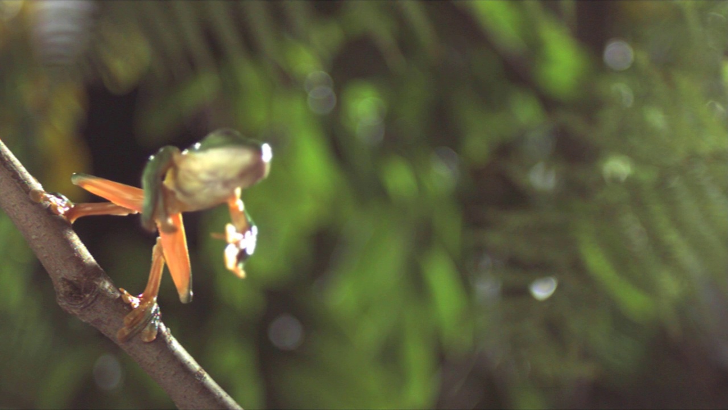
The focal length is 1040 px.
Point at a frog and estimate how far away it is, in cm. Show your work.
Location: (168, 206)
Endpoints: (119, 290), (265, 143)
Span in the image = sqrt((265 - 119)**2 + (290 - 143)**2) = 207 px
Physical span ~ 4.7 cm
Depth = focal length * physical span / span in the image = 1040 * 4.7 / 207 = 23.6 cm
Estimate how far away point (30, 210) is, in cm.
23.9
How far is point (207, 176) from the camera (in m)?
0.23
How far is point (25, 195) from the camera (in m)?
0.24
